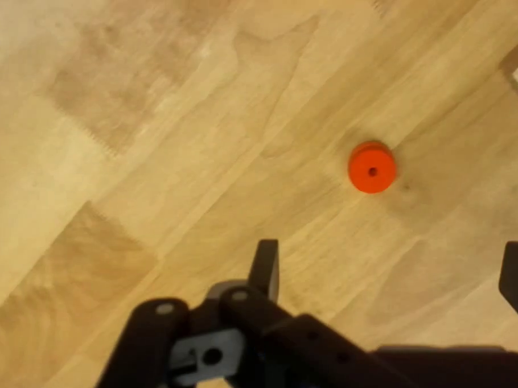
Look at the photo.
Seen from the camera, the small red-orange disc lies at a depth of 32.2 cm.
A gripper closing on the small red-orange disc needs an opening of about 3.7 cm.
